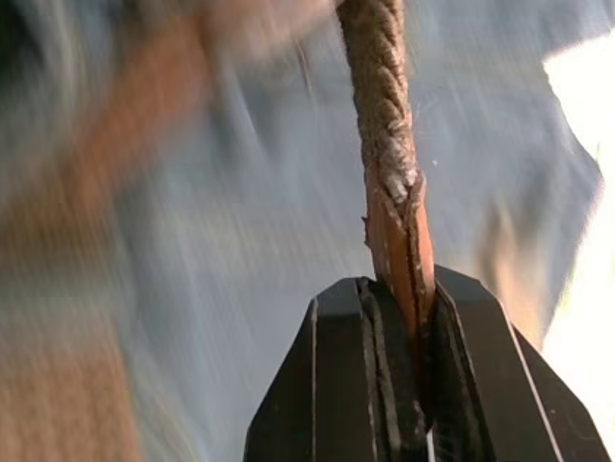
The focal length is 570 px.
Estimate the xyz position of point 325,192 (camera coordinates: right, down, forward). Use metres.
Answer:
(0.007, -0.014, 0.209)

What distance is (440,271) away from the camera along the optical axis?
8.3 cm

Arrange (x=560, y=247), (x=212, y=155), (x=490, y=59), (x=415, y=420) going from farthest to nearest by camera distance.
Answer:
(x=560, y=247) > (x=490, y=59) > (x=212, y=155) > (x=415, y=420)

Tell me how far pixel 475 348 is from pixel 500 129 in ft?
0.826

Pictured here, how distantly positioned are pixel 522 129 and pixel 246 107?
7.66 inches

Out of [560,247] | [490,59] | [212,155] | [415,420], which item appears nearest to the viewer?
[415,420]

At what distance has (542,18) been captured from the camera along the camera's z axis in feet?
1.014

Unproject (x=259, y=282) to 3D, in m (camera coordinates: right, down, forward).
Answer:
(-0.016, 0.017, 0.193)

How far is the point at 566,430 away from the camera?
0.193 feet

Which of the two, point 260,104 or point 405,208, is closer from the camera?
point 405,208

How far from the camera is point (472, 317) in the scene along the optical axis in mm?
71

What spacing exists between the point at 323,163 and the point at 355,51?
11.8 cm

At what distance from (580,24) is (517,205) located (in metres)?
0.133

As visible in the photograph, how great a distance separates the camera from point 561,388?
0.063m

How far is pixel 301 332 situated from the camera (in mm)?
73

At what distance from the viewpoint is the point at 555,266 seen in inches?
16.61

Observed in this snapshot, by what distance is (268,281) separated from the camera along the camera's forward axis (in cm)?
19.6

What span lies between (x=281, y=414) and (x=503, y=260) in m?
0.296

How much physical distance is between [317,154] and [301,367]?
0.463ft

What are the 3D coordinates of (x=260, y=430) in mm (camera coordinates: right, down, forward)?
(-5, 22, 62)

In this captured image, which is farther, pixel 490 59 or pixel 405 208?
pixel 490 59

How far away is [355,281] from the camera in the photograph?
8.4cm

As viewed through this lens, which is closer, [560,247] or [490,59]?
[490,59]
